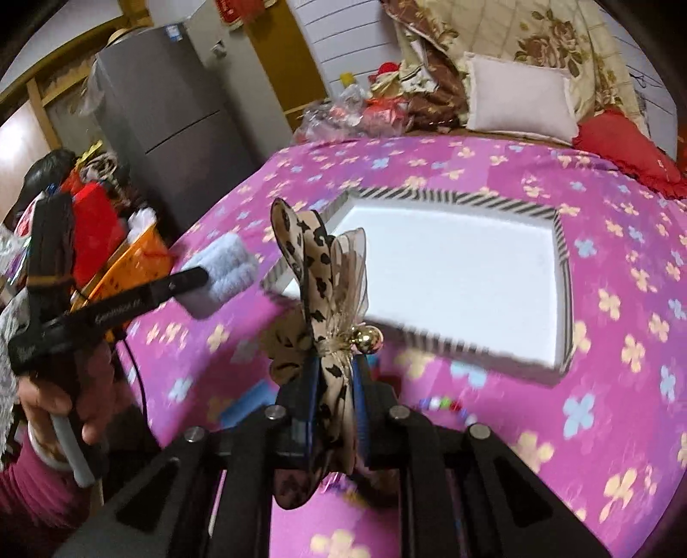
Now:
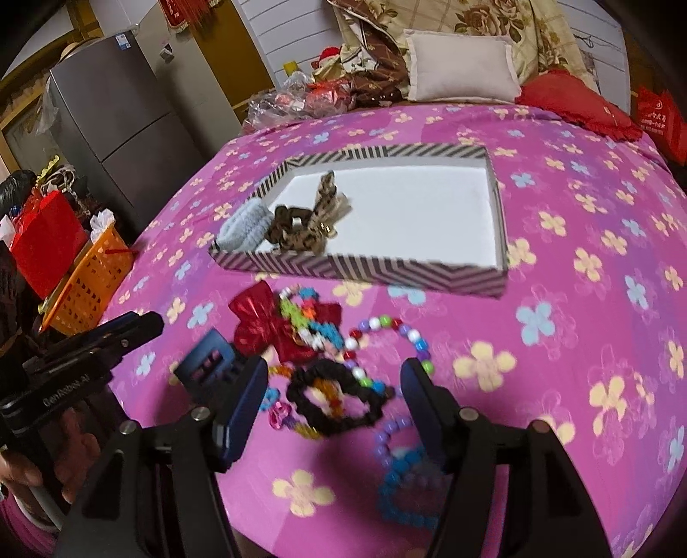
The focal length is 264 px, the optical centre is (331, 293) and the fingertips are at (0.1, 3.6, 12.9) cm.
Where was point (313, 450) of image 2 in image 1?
[357, 515]
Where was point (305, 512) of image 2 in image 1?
out of view
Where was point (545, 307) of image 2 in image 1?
[590, 399]
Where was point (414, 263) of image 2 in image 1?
[486, 354]
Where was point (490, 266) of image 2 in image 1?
[555, 366]
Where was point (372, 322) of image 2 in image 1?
[433, 402]
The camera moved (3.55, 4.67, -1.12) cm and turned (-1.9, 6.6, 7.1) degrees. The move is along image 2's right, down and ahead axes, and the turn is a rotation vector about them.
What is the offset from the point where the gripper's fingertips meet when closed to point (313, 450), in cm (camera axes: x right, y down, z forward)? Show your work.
In image 1: (357, 515)
Lens distortion: too large to triangulate
Depth by eye ~ 16.3 cm
Right of the camera ~ -1.3 cm
Down from the camera ~ 11.1 cm
From the fingertips = (right, down, depth) - fingertips = (-1.3, 11.1, 16.3) - (0.1, 3.6, 12.9) = (-1.4, 7.5, 3.4) cm
Would closing now pinch that exact spot? no
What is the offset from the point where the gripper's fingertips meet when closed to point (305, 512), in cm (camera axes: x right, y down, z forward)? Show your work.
In image 1: out of view, so can't triangulate
Depth by eye ~ 13.4 cm
Right of the camera ~ -1.8 cm
Down from the camera ~ 15.1 cm
From the fingertips = (right, down, depth) - fingertips = (-1.8, 15.1, 13.4) - (0.1, 3.6, 12.9) = (-1.9, 11.5, 0.5) cm
Would closing now pinch that exact spot? no
